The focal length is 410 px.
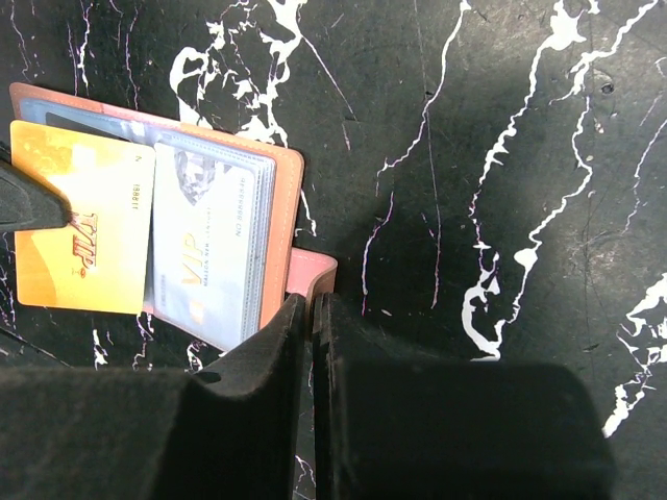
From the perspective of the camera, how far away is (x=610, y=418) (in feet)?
0.485

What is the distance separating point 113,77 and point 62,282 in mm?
96

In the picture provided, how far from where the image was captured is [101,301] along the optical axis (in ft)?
0.644

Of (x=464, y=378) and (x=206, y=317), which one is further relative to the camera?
(x=206, y=317)

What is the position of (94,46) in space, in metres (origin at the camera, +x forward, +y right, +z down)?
(0.178, -0.105, -0.091)

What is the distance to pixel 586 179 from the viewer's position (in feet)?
0.411

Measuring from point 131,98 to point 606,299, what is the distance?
20.4 centimetres

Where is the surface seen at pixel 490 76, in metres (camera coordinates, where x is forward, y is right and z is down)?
(0.125, 0.048, -0.055)

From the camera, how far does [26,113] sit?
0.193m

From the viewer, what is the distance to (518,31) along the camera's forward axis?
0.119 metres

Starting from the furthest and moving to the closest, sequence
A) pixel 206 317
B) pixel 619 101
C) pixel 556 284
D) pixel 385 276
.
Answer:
pixel 206 317, pixel 385 276, pixel 556 284, pixel 619 101

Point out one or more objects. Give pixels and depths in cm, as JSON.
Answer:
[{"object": "pale blue-white card", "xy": [203, 245], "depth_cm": 18.0}, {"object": "small reddish-brown leather card holder", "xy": [287, 208], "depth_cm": 16.4}, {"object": "orange-gold plastic credit card", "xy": [78, 234], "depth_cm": 18.2}]

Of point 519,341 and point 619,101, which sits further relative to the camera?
point 519,341

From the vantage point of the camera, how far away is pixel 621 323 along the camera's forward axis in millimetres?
135

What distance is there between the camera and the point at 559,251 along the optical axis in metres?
0.135

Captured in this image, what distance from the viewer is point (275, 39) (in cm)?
14.7

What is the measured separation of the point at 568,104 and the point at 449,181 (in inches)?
1.62

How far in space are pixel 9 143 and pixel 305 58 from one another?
0.183 m
